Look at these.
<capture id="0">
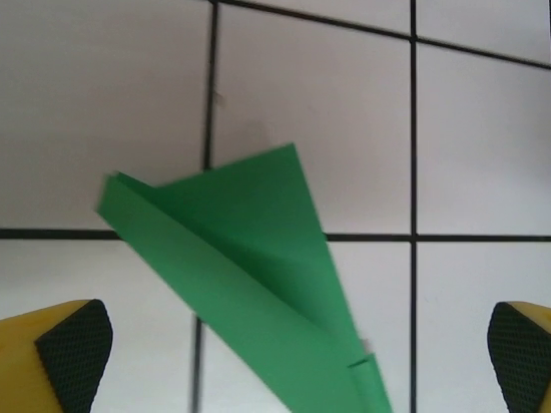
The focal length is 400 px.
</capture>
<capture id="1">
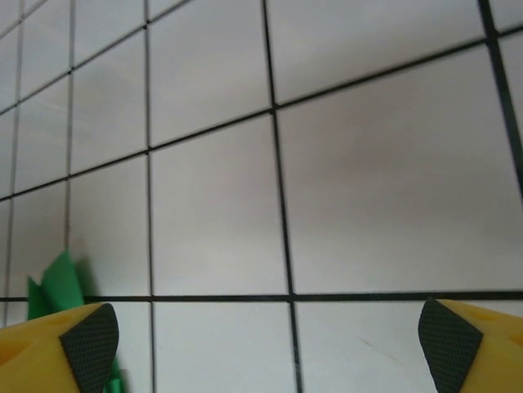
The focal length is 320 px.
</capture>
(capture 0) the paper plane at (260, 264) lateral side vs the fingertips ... left
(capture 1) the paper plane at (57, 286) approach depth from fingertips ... 0.123 m
